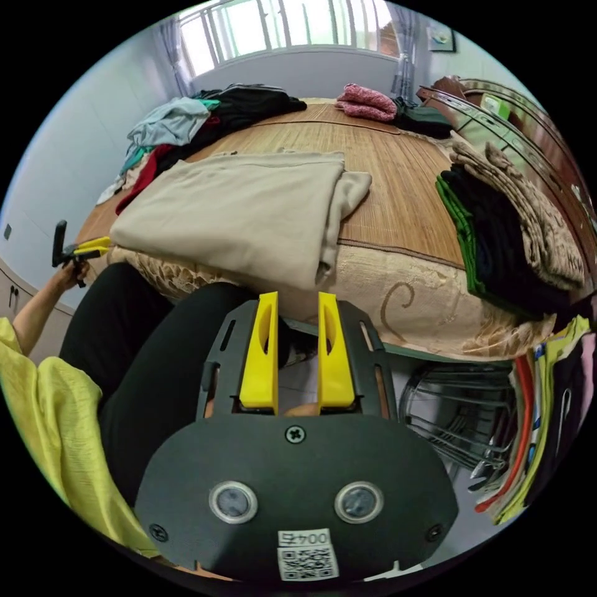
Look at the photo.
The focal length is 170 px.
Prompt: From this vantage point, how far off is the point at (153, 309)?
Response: 404 mm.

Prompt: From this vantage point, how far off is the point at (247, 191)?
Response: 296 mm.

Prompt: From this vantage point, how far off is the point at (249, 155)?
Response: 388 mm.

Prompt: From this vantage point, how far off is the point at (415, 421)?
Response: 525 mm.

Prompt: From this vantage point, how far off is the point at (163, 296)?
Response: 440 mm.

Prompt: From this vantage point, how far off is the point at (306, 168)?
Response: 318 mm.

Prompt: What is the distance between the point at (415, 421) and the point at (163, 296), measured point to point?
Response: 1052 mm.

